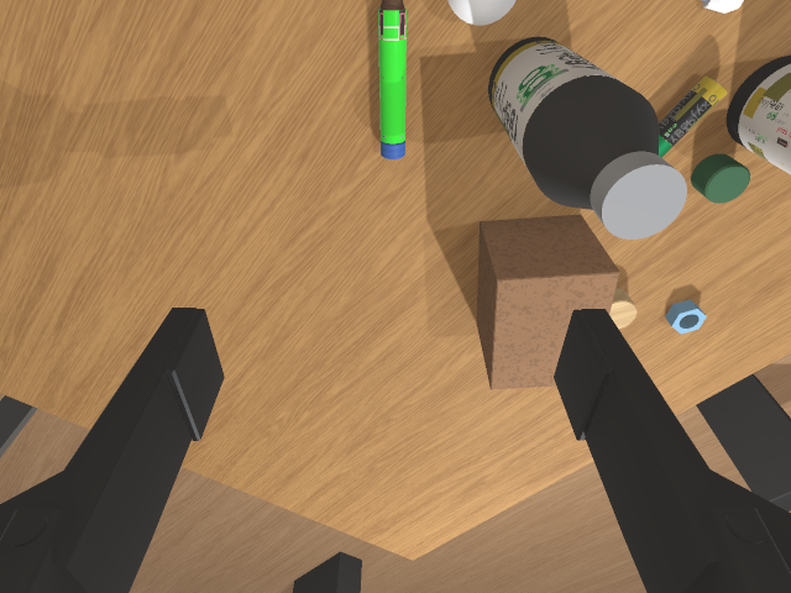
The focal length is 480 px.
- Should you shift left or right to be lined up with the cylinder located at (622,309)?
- Hmm, right.
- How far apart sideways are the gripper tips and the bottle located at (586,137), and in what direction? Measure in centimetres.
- Close to 8.0 cm right.
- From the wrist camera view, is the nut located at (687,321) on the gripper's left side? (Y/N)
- N
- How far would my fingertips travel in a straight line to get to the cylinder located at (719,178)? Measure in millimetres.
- It's 333 mm.
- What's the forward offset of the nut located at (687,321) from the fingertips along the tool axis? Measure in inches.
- Approximately 9.8 in.
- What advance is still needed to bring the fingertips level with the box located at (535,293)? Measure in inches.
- The box located at (535,293) is 6.8 in ahead.
